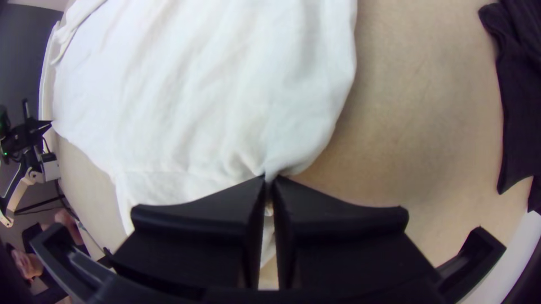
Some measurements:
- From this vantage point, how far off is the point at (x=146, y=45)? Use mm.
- 134 millimetres
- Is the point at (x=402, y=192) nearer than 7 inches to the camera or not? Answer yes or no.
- Yes
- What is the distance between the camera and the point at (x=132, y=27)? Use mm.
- 138 millimetres
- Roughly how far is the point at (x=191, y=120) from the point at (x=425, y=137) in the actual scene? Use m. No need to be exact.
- 0.15 metres
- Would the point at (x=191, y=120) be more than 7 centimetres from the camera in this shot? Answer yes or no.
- Yes
